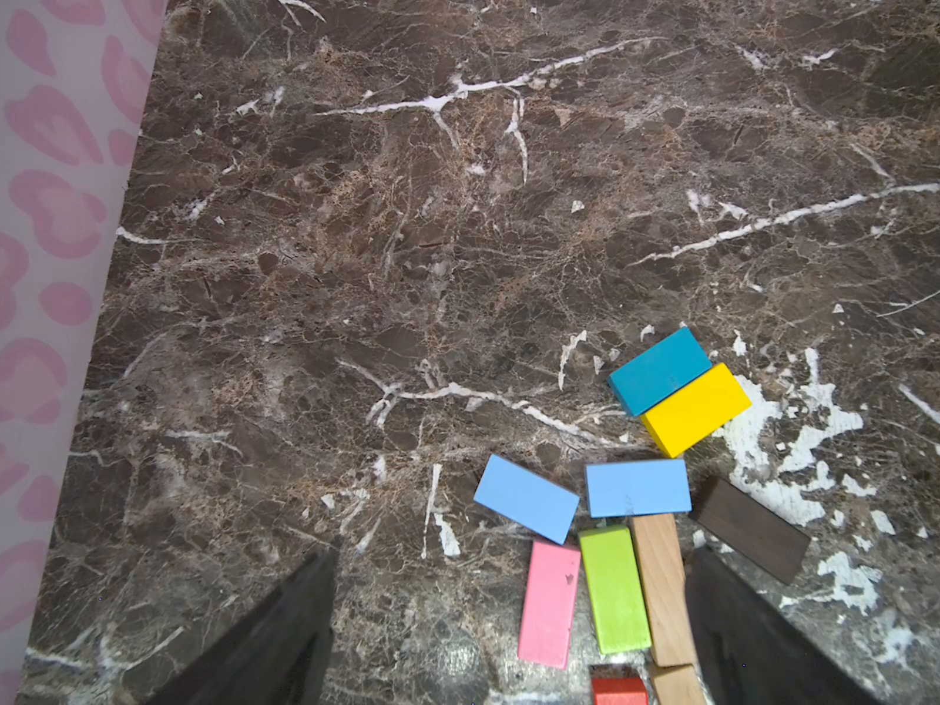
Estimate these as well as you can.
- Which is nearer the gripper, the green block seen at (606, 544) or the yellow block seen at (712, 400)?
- Closest is the green block.
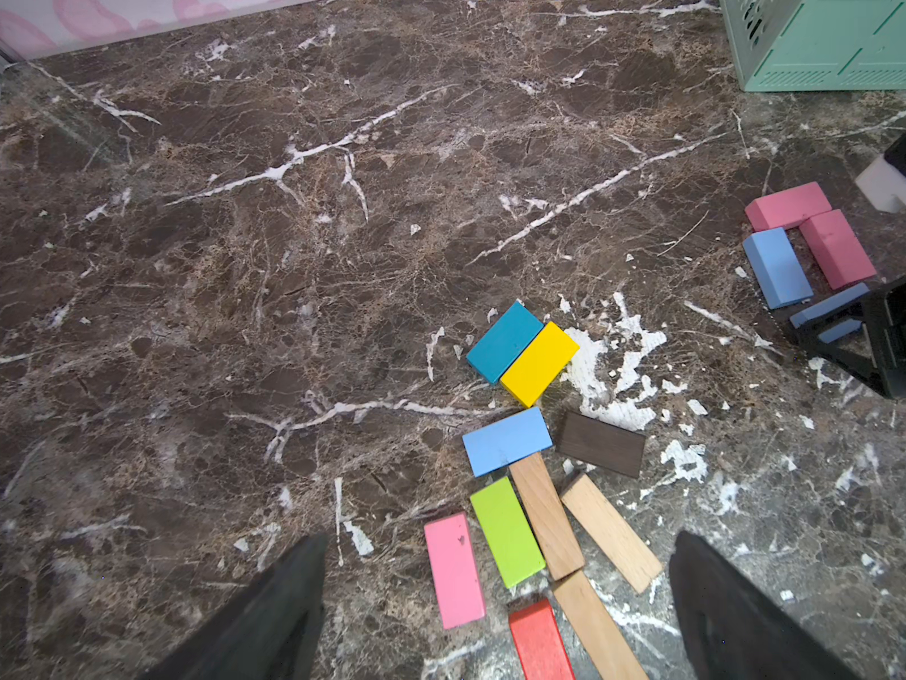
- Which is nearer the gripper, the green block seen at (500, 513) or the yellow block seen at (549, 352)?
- Closest is the green block.
